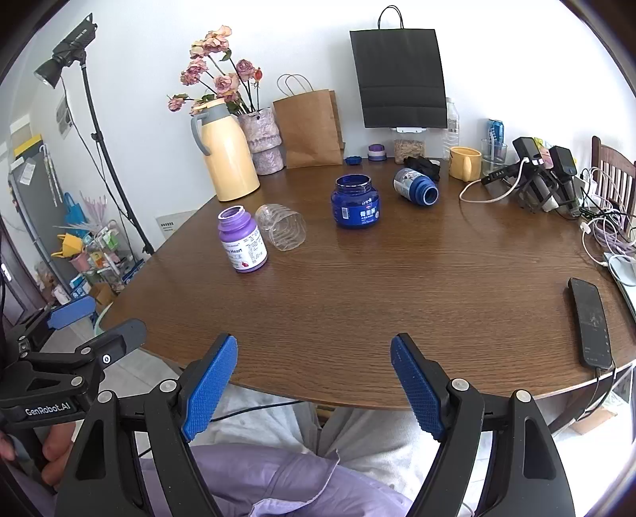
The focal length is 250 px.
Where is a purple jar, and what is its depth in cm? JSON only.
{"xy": [239, 234], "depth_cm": 34.9}
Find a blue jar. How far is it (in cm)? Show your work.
Pixel: (354, 198)
Endpoints: (331, 200), (379, 200)
Size in pixels = 379 - 331 = 48 px
True size ≈ 8.3 cm
Depth = focal length · true size / size in pixels = 250 · 8.3 / 48 = 43.2 cm
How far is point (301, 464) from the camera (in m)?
0.208
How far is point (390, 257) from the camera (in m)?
0.359
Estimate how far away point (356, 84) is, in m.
0.618
